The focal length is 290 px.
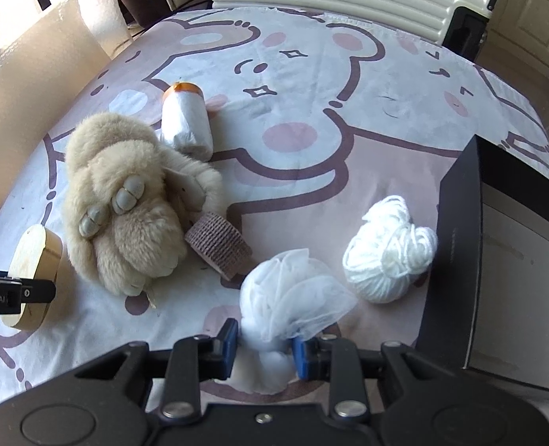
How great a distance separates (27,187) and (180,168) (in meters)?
0.24

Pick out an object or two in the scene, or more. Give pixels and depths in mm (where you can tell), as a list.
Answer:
- cream radiator (339, 1)
- white yarn ball (391, 250): 173 mm
- white mesh bath puff (292, 290)
- beige plush paw slipper (126, 203): 173 mm
- black open box (498, 255): 212 mm
- brown bandage roll (218, 245): 177 mm

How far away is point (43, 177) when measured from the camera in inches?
10.78

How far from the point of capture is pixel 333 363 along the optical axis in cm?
7.6

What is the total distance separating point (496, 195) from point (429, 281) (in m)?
0.12

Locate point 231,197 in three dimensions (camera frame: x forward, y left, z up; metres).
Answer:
(0.239, 0.035, 0.021)

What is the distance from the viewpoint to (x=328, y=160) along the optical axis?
25.6 centimetres

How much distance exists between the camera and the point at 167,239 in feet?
0.58

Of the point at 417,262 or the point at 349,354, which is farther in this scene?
the point at 417,262

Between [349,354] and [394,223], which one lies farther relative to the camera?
[394,223]

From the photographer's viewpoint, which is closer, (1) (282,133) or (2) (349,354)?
(2) (349,354)

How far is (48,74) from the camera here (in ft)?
1.03

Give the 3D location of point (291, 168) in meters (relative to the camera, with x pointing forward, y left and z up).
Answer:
(0.252, -0.014, 0.047)

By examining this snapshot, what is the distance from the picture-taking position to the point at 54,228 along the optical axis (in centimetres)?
23.3

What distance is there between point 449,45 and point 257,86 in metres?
0.36

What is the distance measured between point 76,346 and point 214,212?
15.7 cm

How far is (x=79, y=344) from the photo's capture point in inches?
7.21

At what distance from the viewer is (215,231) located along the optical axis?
0.588ft
